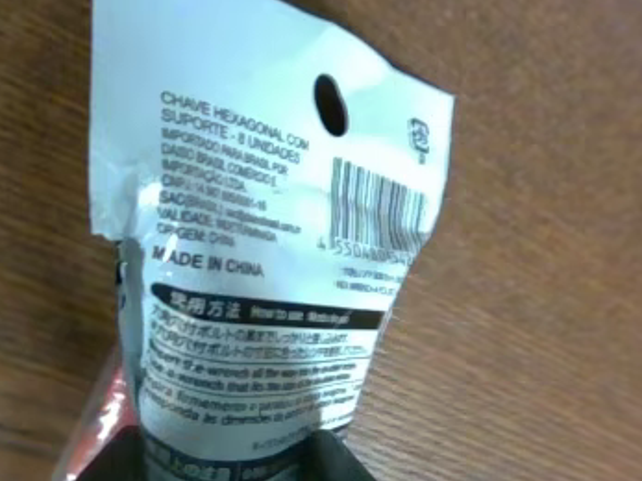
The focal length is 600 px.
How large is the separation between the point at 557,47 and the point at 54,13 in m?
0.10

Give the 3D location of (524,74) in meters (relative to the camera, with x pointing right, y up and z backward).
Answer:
(0.042, 0.035, -0.134)

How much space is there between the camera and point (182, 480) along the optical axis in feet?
0.26

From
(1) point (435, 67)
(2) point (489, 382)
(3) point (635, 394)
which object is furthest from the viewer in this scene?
(3) point (635, 394)

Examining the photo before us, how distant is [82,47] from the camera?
0.09 meters

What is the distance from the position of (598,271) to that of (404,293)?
55 millimetres

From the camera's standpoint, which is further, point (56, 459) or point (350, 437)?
point (350, 437)

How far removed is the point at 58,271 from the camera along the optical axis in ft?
0.31

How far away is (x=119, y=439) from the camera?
8.4 cm

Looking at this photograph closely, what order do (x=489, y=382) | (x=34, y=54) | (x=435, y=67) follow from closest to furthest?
1. (x=34, y=54)
2. (x=435, y=67)
3. (x=489, y=382)

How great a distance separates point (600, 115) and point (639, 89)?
1.3 cm

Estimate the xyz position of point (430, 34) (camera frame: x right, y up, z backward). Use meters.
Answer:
(0.021, 0.040, -0.121)

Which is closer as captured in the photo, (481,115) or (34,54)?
(34,54)

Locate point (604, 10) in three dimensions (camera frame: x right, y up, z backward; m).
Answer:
(0.060, 0.050, -0.140)

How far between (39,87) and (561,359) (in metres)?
0.13

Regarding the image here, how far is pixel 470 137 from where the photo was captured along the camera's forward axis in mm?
130

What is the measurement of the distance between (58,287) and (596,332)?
5.04 inches

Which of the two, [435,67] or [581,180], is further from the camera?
[581,180]

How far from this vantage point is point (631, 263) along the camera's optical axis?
6.30 inches

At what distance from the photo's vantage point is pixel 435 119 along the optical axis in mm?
124

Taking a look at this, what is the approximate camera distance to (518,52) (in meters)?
0.13

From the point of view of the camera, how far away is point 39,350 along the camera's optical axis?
0.317 ft
